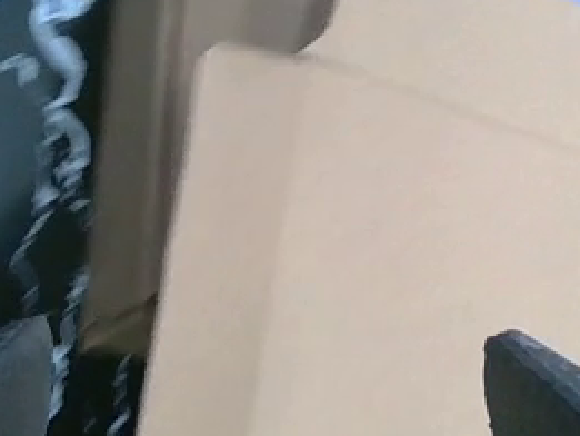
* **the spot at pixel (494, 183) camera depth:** 14.1 inches
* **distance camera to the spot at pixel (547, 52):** 14.4 inches
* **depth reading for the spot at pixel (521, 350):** 5.1 inches
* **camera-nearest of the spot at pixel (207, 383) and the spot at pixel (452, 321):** the spot at pixel (207, 383)
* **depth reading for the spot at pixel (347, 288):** 12.4 inches
